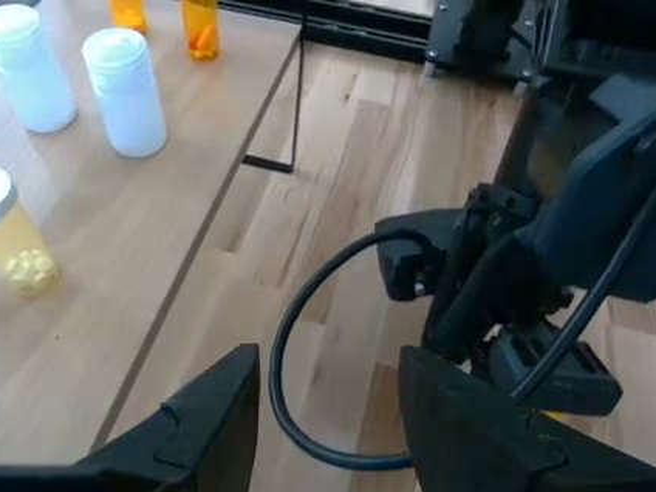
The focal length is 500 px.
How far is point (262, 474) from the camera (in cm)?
34.1
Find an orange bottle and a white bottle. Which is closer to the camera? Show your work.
Orange bottle: at (205, 41), depth ≈ 33.6 cm
White bottle: at (19, 28), depth ≈ 25.6 cm
Compare the depths: 25.6 < 33.6
Closer: white bottle
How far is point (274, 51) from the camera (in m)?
0.352
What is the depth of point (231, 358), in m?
0.098
